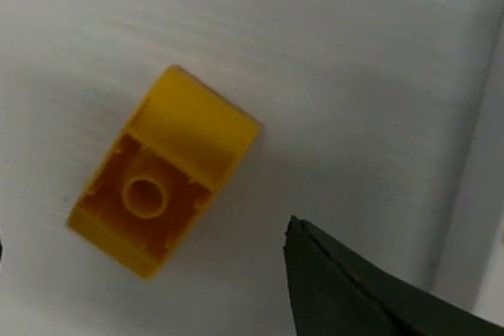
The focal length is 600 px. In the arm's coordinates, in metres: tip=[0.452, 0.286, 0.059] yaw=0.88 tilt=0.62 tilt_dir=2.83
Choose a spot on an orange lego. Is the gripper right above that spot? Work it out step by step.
Orange lego: pixel (164, 171)
Spot straight below the gripper: (164, 203)
Offset right in the picture ≈ -0.001 m
Offset up in the picture ≈ 0.009 m
Picture right, in the arm's axes = (cos(yaw), sin(yaw)) = (cos(0.88), sin(0.88)) = (0.637, 0.771)
Picture up, in the arm's axes = (-sin(yaw), cos(yaw)) = (-0.771, 0.637)
Move = offset right * picture right + offset up * picture up = -0.001 * (0.637, 0.771) + 0.009 * (-0.771, 0.637) = (-0.008, 0.005) m
Target = tip + move = (0.452, 0.286) + (-0.008, 0.005) = (0.444, 0.291) m
Length of the move = sqrt((-0.008)^2 + 0.005^2) = 0.009 m
Lined up (within 0.02 m)? 0.009 < 0.02, so yes
